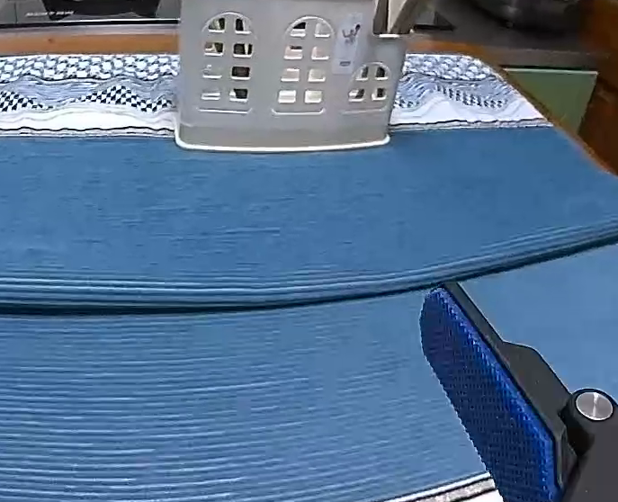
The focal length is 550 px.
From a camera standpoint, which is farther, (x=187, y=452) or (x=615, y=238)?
(x=615, y=238)

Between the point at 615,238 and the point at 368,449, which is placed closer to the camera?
the point at 368,449

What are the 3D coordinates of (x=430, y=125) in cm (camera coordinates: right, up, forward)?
(12.4, 12.0, 53.7)

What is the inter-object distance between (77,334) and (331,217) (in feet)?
0.649

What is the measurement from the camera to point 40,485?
0.751 ft

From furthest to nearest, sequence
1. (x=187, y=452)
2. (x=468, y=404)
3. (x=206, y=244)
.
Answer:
(x=206, y=244), (x=187, y=452), (x=468, y=404)

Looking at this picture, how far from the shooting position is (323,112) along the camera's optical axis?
45.1 centimetres

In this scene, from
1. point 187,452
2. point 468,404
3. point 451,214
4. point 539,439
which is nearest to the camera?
point 539,439

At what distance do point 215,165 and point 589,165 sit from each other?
38.0 centimetres

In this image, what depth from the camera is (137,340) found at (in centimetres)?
30.6

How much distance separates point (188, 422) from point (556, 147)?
18.00 inches

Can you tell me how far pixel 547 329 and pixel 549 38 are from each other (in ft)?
2.619

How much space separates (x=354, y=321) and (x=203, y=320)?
93mm

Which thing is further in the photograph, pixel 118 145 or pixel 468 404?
pixel 118 145

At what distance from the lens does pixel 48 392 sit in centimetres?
26.7

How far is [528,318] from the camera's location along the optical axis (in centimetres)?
36.9

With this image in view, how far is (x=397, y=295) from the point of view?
36.9 cm

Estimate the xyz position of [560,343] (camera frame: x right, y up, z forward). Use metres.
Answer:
(0.175, -0.070, 0.355)

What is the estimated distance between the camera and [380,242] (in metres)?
0.394

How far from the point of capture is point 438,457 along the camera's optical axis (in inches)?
11.16

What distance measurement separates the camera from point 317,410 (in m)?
0.295

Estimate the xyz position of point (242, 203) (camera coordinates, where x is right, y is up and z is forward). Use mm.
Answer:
(-49, 35, 405)
